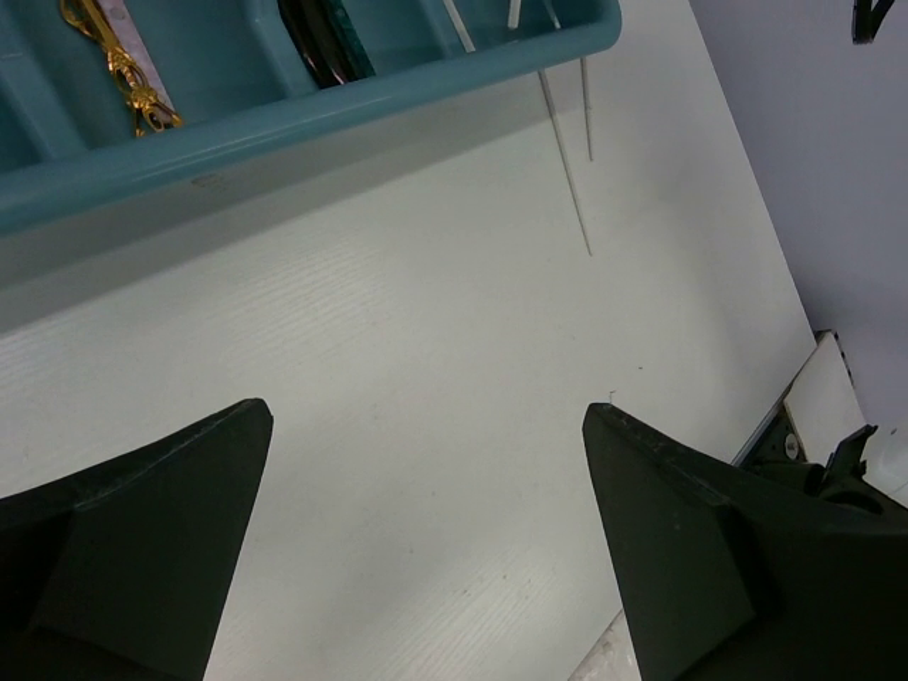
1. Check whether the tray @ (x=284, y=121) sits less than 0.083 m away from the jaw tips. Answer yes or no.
No.
